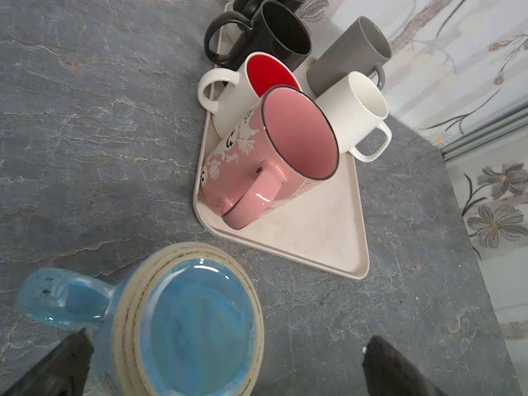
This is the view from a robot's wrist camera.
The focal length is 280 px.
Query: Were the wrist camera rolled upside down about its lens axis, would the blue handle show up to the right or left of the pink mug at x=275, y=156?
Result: right
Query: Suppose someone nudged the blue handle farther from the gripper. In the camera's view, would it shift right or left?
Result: left
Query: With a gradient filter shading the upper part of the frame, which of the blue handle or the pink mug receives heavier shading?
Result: the pink mug
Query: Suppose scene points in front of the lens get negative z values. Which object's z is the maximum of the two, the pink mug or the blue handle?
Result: the blue handle
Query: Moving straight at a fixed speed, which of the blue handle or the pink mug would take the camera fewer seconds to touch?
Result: the blue handle
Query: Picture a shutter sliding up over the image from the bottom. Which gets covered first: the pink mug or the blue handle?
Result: the blue handle
